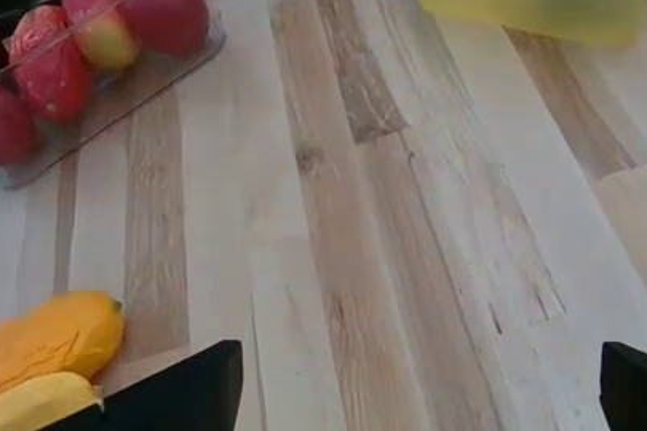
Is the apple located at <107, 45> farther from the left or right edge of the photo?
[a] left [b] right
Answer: [b] right
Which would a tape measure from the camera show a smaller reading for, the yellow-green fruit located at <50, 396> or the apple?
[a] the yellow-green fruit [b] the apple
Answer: [a] the yellow-green fruit
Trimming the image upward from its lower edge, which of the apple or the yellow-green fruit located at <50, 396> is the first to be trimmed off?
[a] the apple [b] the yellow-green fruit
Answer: [b] the yellow-green fruit
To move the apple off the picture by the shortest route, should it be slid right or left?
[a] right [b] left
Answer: [b] left
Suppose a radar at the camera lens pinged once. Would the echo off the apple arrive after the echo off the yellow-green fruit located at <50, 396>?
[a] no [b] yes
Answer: [b] yes
